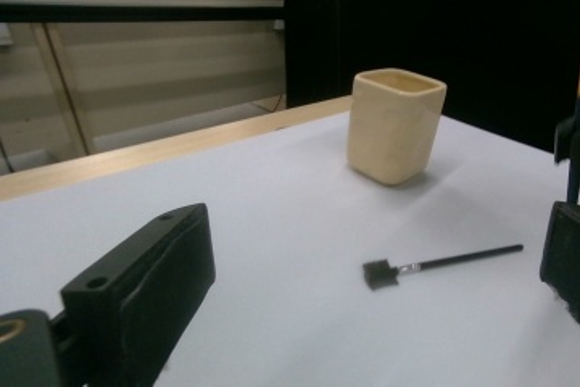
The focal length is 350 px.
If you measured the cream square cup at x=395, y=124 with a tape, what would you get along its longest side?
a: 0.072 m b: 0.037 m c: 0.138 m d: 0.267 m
c: 0.138 m

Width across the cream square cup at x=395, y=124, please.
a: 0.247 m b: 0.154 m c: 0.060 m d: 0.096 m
d: 0.096 m

